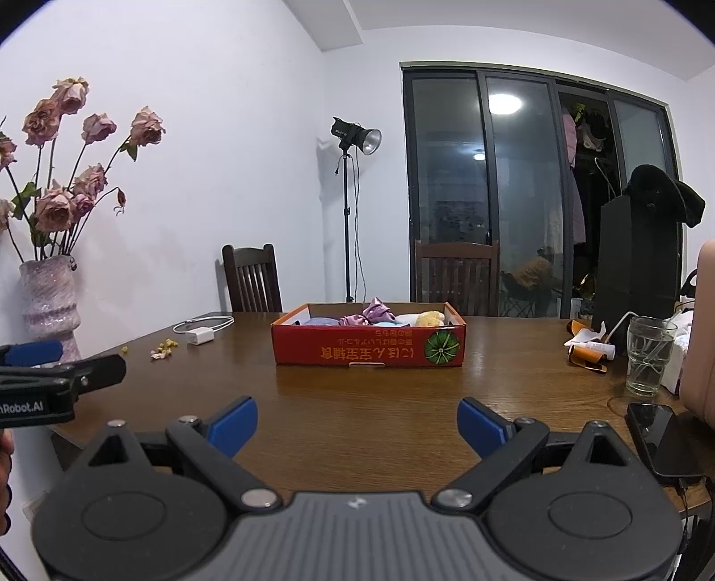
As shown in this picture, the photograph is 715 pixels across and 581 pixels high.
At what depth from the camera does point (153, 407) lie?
0.395 m

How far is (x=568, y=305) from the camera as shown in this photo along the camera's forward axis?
6.710 ft

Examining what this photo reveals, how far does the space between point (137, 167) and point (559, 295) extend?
2.542 meters

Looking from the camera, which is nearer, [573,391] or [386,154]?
[573,391]

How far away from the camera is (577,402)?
0.370 meters

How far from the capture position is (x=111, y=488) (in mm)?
47

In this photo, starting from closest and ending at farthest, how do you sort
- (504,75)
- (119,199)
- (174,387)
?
1. (174,387)
2. (119,199)
3. (504,75)

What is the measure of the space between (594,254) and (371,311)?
3.067 metres

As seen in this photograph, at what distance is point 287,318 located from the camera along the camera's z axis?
0.599 m

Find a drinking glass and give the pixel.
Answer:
(648, 355)

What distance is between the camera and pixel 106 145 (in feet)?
1.858

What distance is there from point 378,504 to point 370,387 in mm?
417

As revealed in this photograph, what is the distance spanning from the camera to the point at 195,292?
102.9 cm

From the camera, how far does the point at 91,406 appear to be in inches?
14.80

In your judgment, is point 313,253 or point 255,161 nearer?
point 255,161

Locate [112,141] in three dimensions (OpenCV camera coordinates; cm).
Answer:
(-63.5, -46.8, 58.5)

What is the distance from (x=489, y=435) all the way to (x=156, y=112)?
111.2 centimetres

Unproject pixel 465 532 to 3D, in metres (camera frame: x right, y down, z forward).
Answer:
(0.018, 0.036, 0.047)
